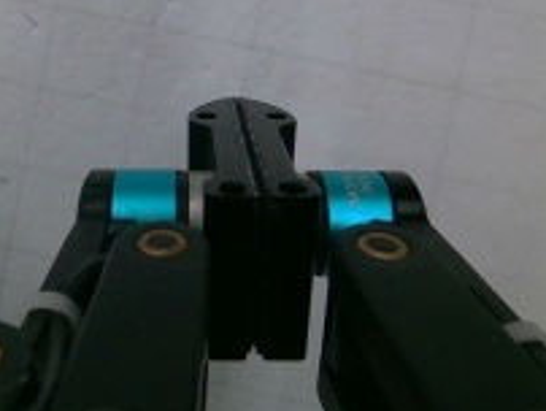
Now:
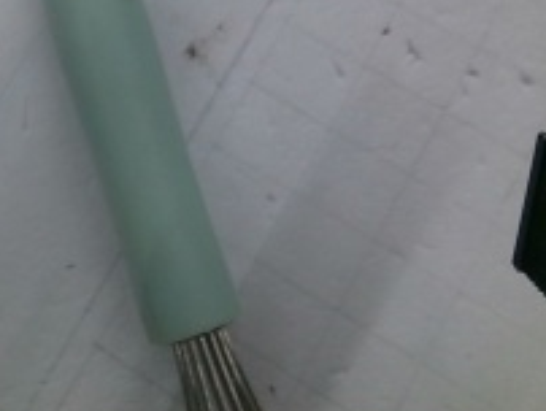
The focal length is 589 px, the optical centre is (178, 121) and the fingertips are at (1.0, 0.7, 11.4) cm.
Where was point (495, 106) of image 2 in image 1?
[206, 2]
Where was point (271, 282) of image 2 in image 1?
[30, 264]
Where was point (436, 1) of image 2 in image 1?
out of view
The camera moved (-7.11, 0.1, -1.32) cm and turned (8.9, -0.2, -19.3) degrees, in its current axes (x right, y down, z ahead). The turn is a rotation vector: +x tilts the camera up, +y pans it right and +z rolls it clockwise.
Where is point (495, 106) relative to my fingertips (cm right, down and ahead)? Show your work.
Same point in image 1: (206, 2)
Lens distortion: small
Corrected for the turn = (206, 2) rotated by (-8.9, 0.2, 19.3) degrees = (230, 109)
Parallax in x = 230 - 495 = -265 px
Pixels from centre = 230 - 178 = 52 px
Depth = (focal length * move right - pixels from centre * move ahead) / parallax = (589 * (-7.11) - 52 * (-1.32)) / (-265) = (-4187.79 - (-68.64)) / (-265) = -4119.15 / (-265) = 15.5 cm
Right of the camera = (x - centre x) * depth / focal length = (495 - 178) * 15.5 / 589 = 8.3 cm
Down from the camera = (y - centre y) * depth / focal length = (106 - 121) * 15.5 / 589 = -0.4 cm
Offset = (right, down, depth) - fingertips = (8.3, -0.4, 15.5) - (1.0, 0.7, 11.4) = (7.3, -1.1, 4.1) cm
Between the fingers? no
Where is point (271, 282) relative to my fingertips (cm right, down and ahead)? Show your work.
Same point in image 1: (30, 264)
Lens distortion: small
Corrected for the turn = (30, 264) rotated by (-8.9, 0.2, 19.3) degrees = (-31, 303)
Parallax in x = -31 - 271 = -302 px
Pixels from centre = -31 - 178 = -209 px
Depth = (focal length * move right - pixels from centre * move ahead) / parallax = (589 * (-7.11) - (-209) * (-1.32)) / (-302) = (-4187.79 - 275.88) / (-302) = -4463.67 / (-302) = 14.8 cm
Right of the camera = (x - centre x) * depth / focal length = (271 - 178) * 14.8 / 589 = 2.3 cm
Down from the camera = (y - centre y) * depth / focal length = (282 - 121) * 14.8 / 589 = 4.0 cm
Offset = (right, down, depth) - fingertips = (2.3, 4.0, 14.8) - (1.0, 0.7, 11.4) = (1.3, 3.3, 3.4) cm
Between the fingers? no
